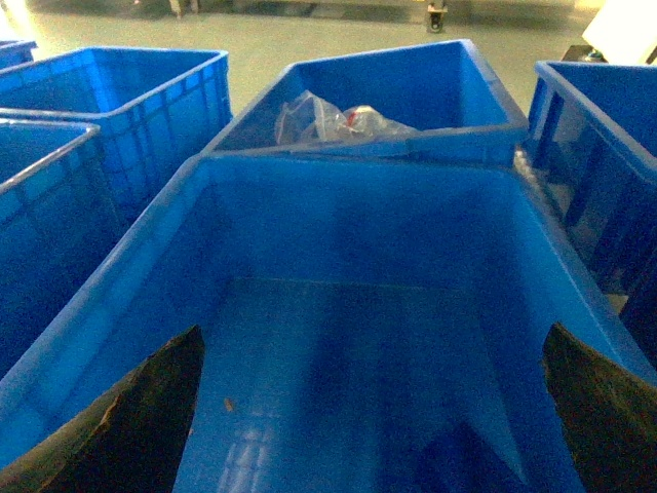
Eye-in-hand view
Q: How far away from the viewer does the spot at pixel (567, 152) sit?
A: The camera is 0.632m from the spot at pixel (567, 152).
Q: Could you estimate how far the spot at pixel (453, 453) is from the camera?
A: Close to 0.325m.
Q: Which one is more distant from the lens: the spot at pixel (292, 470) or the spot at pixel (312, 287)?
A: I'd go with the spot at pixel (312, 287).
Q: Tell me the distance from the camera to the spot at pixel (391, 229).
A: Its depth is about 0.455m.
Q: Need depth of the spot at pixel (153, 371) from the camera.
A: Close to 0.081m.
